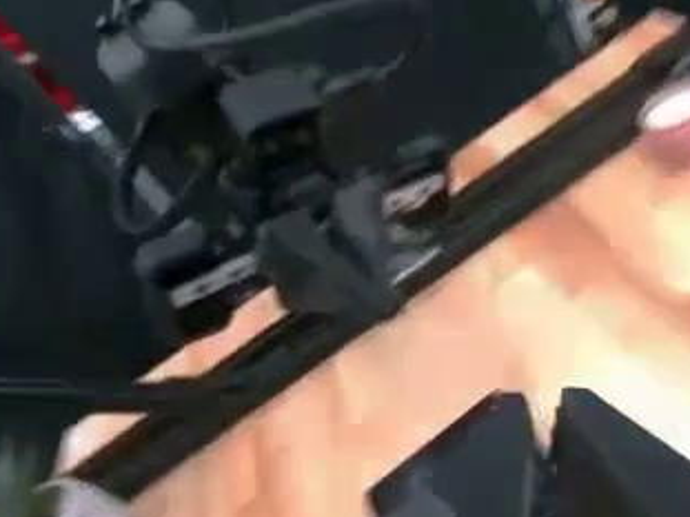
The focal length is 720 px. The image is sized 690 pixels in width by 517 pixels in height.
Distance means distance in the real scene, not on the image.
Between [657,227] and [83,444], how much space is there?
0.578 metres

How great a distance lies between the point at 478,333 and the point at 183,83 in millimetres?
258

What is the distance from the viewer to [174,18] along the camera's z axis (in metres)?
0.428

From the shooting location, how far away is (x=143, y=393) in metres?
0.608

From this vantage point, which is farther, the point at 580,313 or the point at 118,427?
the point at 118,427

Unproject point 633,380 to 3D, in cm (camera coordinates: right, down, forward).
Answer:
(16.9, 7.1, 39.6)

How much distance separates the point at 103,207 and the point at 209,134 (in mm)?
934

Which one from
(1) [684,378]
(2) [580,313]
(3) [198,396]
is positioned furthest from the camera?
(3) [198,396]

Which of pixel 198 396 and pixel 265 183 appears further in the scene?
pixel 198 396

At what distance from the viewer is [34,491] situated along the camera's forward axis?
0.552 metres

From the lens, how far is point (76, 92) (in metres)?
1.237

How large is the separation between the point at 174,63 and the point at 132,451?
0.382m

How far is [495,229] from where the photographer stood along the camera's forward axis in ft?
1.951

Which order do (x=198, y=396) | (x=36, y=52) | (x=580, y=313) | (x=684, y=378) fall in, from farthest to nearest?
1. (x=36, y=52)
2. (x=198, y=396)
3. (x=580, y=313)
4. (x=684, y=378)

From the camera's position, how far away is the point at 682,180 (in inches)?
19.77

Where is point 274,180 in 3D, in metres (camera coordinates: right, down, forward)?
(-0.037, -0.042, 0.410)

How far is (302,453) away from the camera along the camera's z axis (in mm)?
542

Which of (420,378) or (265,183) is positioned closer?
(265,183)

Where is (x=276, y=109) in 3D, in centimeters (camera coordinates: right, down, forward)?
(-3.3, -7.7, 38.9)

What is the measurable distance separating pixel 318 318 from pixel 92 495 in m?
0.219

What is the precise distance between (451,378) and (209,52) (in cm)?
25.8

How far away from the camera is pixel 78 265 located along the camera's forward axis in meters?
1.319

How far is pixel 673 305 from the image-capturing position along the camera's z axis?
419mm
